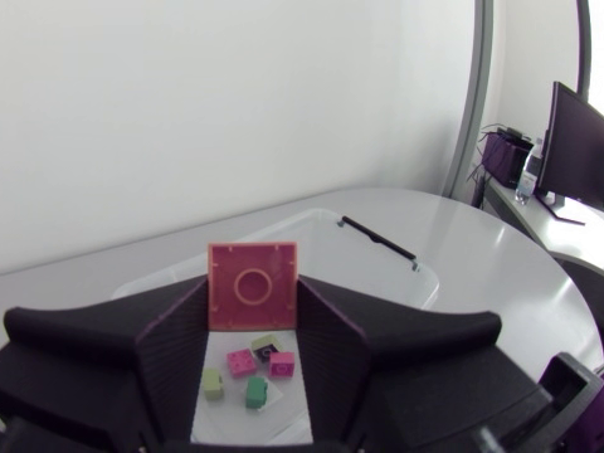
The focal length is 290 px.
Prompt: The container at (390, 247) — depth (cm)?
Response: The depth is 31.8 centimetres.

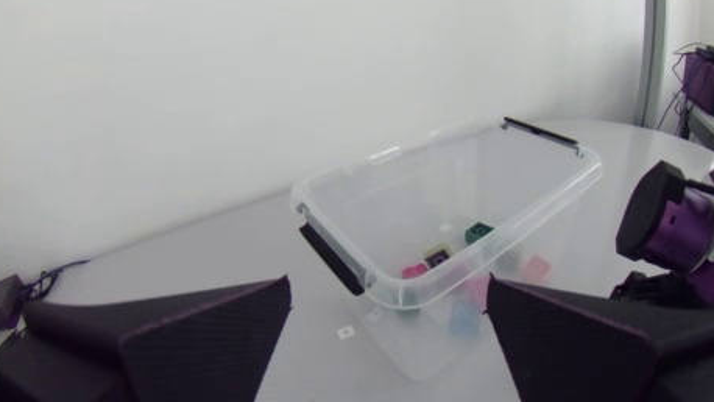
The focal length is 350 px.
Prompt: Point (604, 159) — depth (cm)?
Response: The depth is 63.1 centimetres.

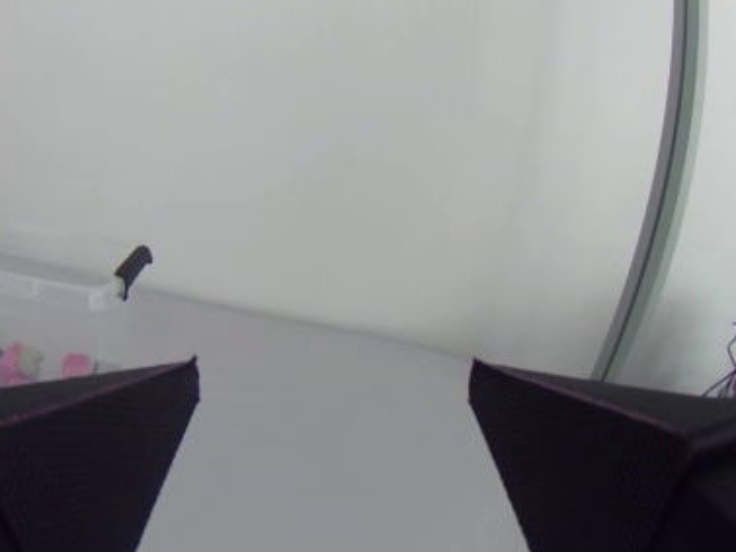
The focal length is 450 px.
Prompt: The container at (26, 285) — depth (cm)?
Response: The depth is 27.9 centimetres.

